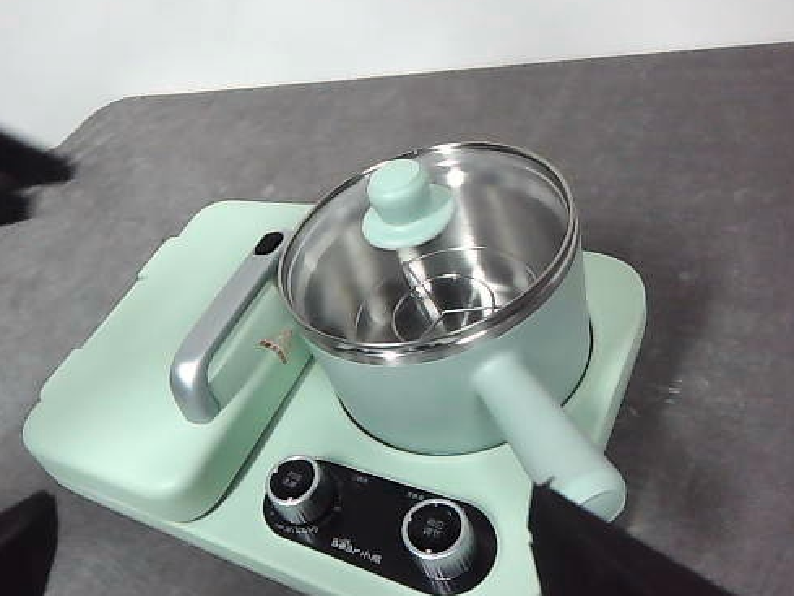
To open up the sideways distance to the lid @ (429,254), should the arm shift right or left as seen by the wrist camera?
left

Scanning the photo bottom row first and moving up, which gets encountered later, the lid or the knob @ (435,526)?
the lid

